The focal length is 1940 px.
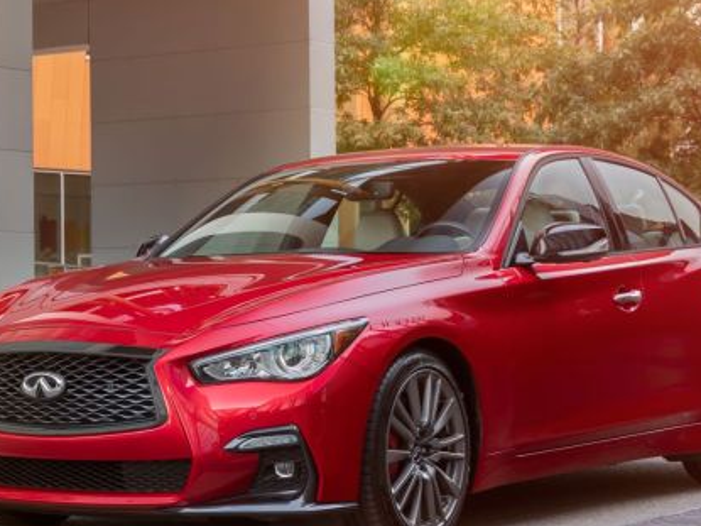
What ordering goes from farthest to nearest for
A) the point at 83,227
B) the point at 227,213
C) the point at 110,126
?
the point at 83,227
the point at 110,126
the point at 227,213

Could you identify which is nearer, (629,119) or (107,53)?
(107,53)

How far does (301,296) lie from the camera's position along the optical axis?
6973 mm

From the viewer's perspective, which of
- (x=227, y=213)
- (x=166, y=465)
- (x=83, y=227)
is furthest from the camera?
(x=83, y=227)

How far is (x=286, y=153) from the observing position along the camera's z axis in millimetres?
24597

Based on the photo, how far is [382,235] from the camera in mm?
7994

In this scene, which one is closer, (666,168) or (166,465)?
(166,465)

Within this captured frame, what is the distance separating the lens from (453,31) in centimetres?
3629

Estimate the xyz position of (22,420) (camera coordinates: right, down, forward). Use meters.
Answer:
(-1.18, 0.56, 6.93)

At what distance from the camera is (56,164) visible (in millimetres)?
40623

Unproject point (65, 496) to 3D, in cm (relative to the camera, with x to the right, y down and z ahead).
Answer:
(-101, 82, 685)

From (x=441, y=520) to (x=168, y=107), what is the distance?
1876 cm

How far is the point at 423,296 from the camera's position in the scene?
7.32 meters

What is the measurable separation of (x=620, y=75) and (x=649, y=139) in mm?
1252

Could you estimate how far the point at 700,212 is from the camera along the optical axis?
9766mm

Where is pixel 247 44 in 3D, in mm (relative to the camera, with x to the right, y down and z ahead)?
(-1323, -2804, 24828)

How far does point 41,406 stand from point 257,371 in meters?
0.80

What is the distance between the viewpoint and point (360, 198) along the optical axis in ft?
27.2

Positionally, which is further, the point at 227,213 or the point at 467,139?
the point at 467,139

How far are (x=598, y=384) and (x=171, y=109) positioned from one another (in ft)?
58.4

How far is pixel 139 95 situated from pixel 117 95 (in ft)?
1.24

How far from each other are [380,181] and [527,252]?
759 millimetres

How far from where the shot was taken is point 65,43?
88.6ft
